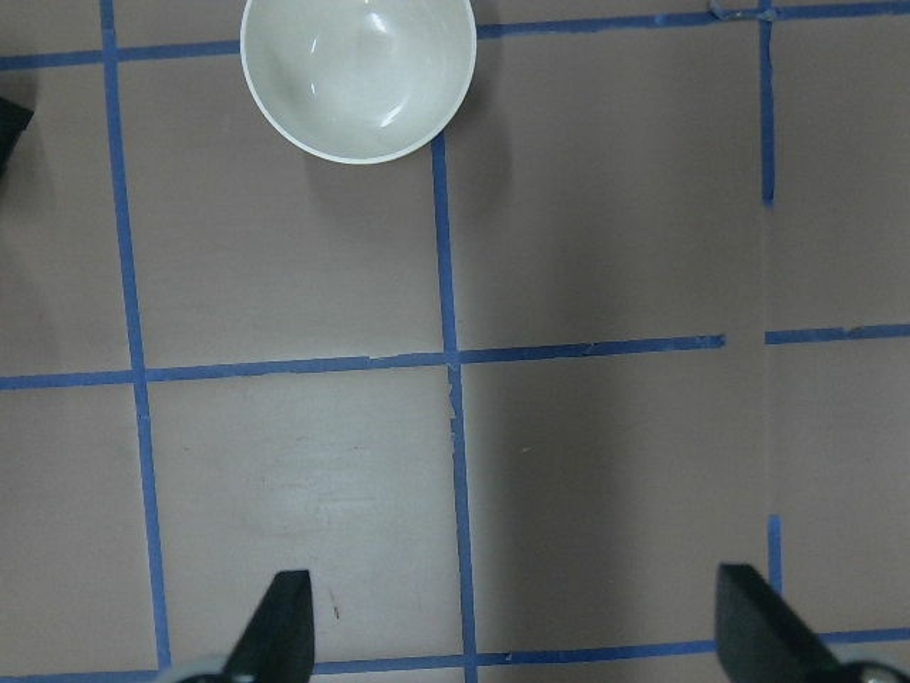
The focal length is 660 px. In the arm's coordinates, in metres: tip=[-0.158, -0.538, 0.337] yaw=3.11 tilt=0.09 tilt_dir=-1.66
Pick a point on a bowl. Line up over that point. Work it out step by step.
Bowl: at (359, 78)
Spot straight below the gripper: (477, 407)
Error right in the picture ≈ -0.083 m
Error up in the picture ≈ 0.243 m
Picture right, in the arm's axes = (cos(yaw), sin(yaw)) = (cos(3.11), sin(3.11)) = (-1.000, 0.032)
Picture up, in the arm's axes = (-sin(yaw), cos(yaw)) = (-0.032, -1.000)
Move = error right * picture right + error up * picture up = -0.083 * (-1.000, 0.032) + 0.243 * (-0.032, -1.000) = (0.075, -0.246) m
Target = tip + move = (-0.158, -0.538) + (0.075, -0.246) = (-0.083, -0.784) m
Length of the move = sqrt(0.075^2 + (-0.246)^2) = 0.257 m
Lined up before the move (within 0.02 m)? 0.257 >= 0.02, so no
